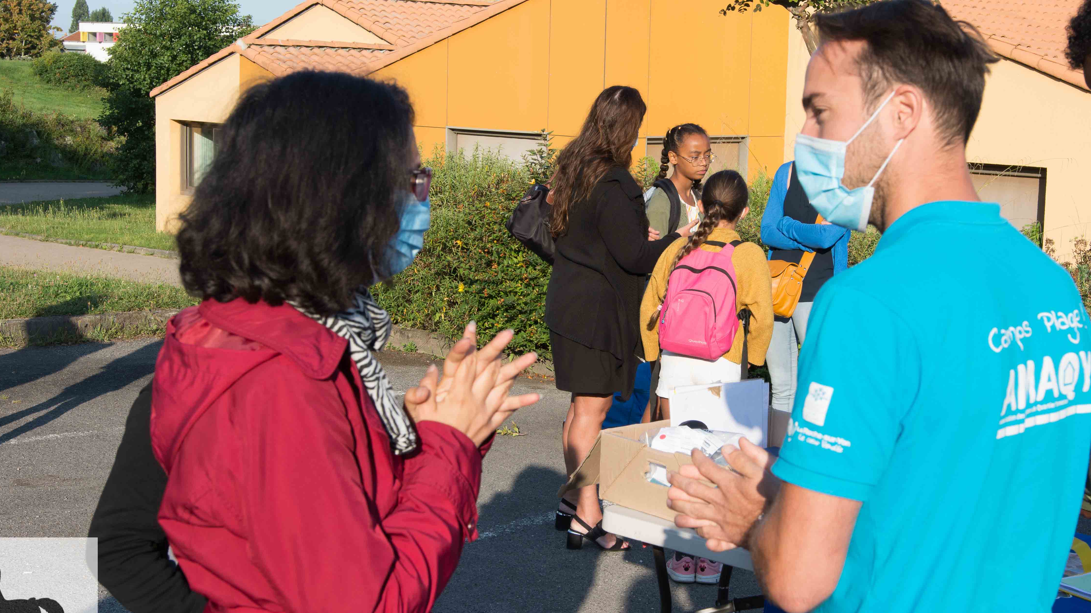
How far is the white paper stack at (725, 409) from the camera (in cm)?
335.9
